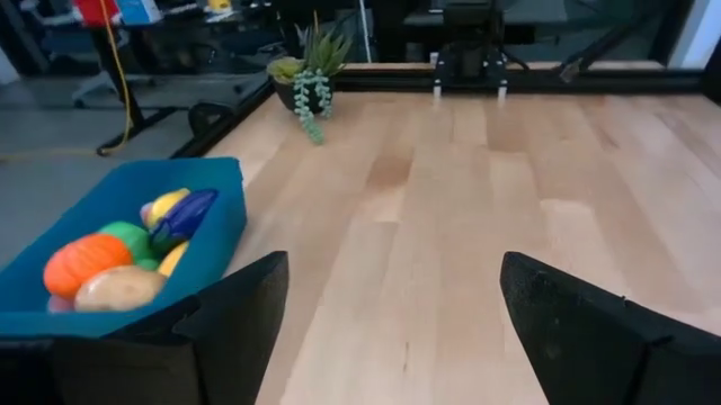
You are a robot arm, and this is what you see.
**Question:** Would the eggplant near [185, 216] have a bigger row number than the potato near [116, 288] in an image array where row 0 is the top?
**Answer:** No

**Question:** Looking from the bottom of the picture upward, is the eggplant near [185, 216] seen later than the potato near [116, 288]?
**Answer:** Yes

